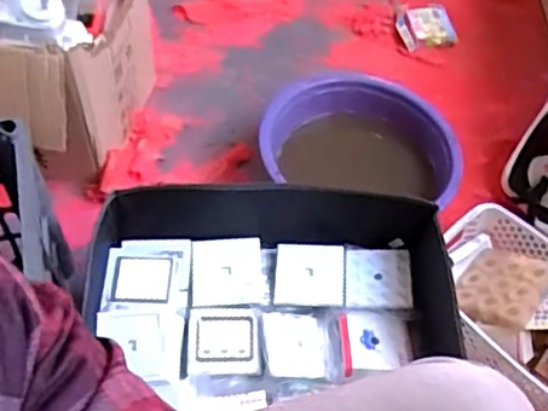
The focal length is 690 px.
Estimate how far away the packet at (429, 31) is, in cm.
131.5
